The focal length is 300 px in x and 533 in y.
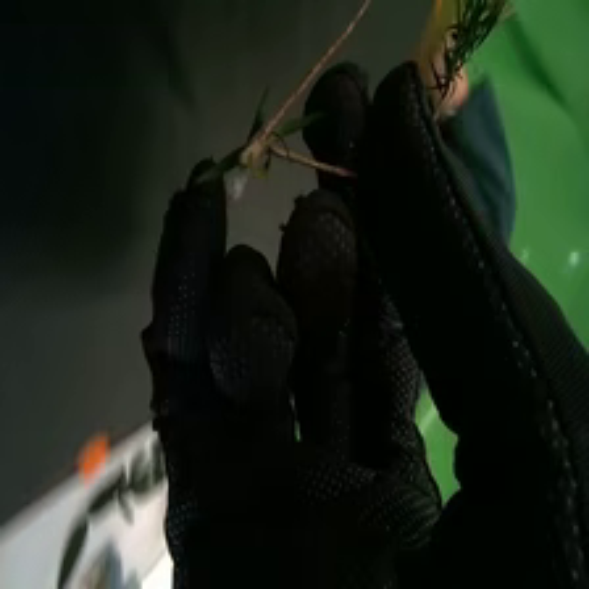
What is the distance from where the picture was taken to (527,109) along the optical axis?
46.87 inches

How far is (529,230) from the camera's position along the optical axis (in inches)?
47.17

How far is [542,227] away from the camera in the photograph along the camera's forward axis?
3.922 ft

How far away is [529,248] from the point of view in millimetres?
1198

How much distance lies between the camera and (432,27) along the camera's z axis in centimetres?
29.6

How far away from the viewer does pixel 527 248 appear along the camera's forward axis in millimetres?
1198

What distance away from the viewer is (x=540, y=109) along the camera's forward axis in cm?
117.9
